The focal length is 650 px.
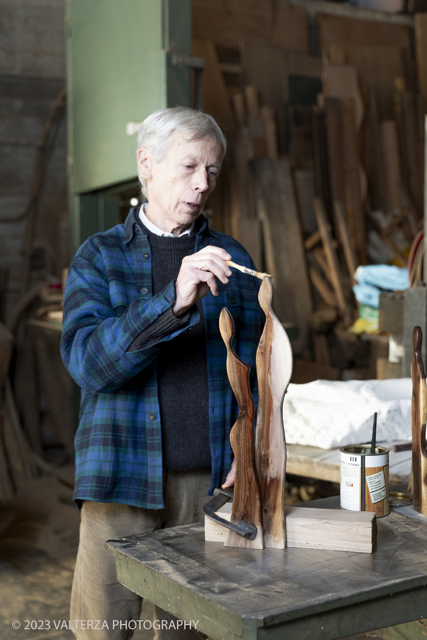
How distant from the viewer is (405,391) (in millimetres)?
2045

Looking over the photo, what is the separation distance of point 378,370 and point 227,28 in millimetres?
4009

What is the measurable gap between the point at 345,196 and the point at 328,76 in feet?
3.76

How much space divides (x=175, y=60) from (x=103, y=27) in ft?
2.69

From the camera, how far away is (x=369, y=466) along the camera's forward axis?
1.30m

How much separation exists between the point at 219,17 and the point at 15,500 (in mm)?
4238

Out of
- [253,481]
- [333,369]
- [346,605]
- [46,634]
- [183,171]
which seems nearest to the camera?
[346,605]

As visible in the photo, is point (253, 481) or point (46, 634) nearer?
point (253, 481)

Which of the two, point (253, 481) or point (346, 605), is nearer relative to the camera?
point (346, 605)

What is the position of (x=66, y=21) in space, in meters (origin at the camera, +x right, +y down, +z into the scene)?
(-0.83, -1.69, 3.68)

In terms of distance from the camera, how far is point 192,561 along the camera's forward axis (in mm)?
1126

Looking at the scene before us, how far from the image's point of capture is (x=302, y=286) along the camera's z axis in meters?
5.08

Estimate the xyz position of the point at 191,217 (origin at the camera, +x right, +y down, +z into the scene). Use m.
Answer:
(-0.05, -0.24, 1.54)

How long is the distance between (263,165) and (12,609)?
12.2 feet

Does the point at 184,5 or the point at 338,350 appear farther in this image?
the point at 338,350

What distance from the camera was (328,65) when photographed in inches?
222

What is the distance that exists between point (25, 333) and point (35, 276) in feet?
1.55

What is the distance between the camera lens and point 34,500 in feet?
13.8

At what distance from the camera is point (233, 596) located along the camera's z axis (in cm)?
99

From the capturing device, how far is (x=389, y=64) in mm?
6027

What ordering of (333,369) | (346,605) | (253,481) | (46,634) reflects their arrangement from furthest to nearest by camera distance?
(333,369) > (46,634) > (253,481) > (346,605)

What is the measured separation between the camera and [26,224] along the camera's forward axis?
5156mm

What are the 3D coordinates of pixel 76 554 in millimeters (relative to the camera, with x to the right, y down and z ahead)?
(-720, 1228, 3406)
